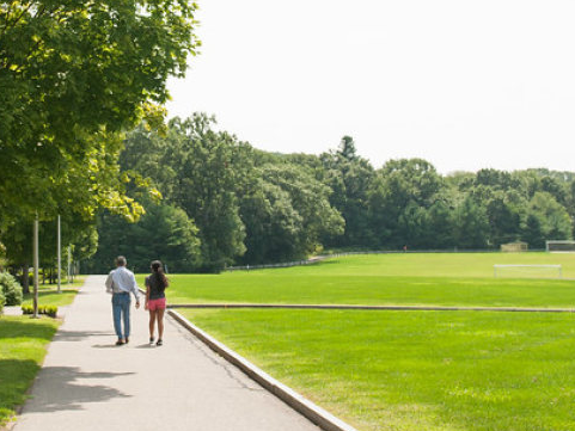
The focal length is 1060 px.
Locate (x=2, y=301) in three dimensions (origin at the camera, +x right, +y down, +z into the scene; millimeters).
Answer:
(-9323, 2877, 34418)

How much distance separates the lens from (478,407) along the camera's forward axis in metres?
13.6

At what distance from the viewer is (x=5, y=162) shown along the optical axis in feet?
58.6

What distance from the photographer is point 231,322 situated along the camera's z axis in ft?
99.1

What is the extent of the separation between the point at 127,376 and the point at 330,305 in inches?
855

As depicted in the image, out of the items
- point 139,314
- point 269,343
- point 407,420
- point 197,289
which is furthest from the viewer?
point 197,289

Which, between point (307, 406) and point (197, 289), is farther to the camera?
point (197, 289)

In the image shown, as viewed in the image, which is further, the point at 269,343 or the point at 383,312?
the point at 383,312

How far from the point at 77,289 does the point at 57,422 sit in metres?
49.9

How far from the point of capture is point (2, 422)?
12.6 m

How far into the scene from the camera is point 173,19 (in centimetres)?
1959

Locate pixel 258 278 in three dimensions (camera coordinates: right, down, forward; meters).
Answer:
(-2.02, 4.24, 73.06)

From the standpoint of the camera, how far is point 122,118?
62.9ft

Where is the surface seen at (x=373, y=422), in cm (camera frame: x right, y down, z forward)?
(93, 231, 1255)

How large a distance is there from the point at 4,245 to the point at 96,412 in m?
28.2

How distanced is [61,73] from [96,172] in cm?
888

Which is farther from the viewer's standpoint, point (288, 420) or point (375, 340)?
point (375, 340)

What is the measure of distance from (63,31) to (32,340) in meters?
9.05

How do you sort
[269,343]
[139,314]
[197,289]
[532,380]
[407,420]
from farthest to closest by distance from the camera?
[197,289] > [139,314] > [269,343] > [532,380] > [407,420]

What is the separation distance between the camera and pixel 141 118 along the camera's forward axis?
67.2ft

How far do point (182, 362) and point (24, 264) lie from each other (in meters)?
26.7

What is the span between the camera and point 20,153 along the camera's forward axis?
717 inches

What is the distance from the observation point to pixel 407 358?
19.8 m
